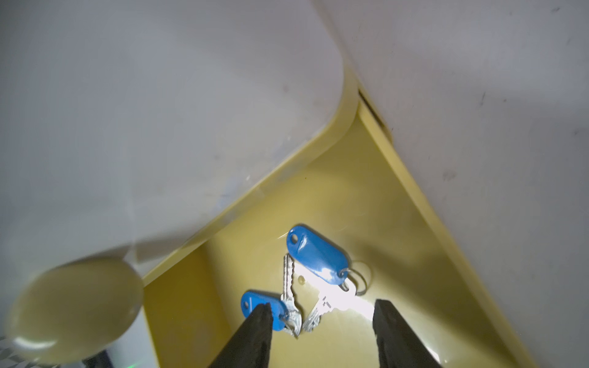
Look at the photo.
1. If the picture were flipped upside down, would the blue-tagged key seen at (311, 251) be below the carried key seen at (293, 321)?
Yes
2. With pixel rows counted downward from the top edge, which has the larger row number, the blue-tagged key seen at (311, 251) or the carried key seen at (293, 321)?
The carried key
